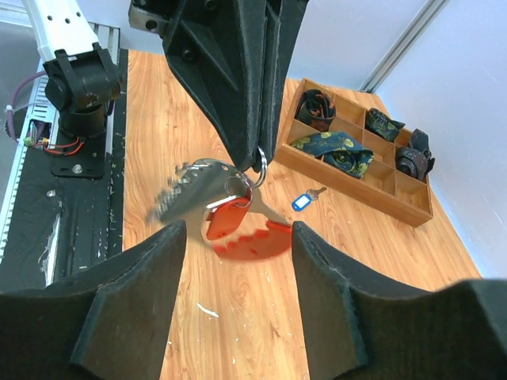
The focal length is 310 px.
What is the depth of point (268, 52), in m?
0.138
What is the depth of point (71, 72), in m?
0.380
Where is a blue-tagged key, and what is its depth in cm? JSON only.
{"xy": [302, 202], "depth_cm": 58.5}
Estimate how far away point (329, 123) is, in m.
0.638
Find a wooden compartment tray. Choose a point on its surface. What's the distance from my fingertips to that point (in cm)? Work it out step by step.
Where the fingertips would meet: pixel (237, 228), depth ~ 14.9 cm
Wooden compartment tray: pixel (388, 190), depth ~ 66.4 cm
Ahead = object depth - fingertip depth = 66.4 - 14.9 = 51.5 cm
Right of the fingertips ~ 30.4 cm
Down from the fingertips ~ -1.4 cm
Straight-line distance = sqrt(ahead**2 + right**2 + down**2) = sqrt(51.5**2 + 30.4**2 + (-1.4)**2) = 59.8 cm
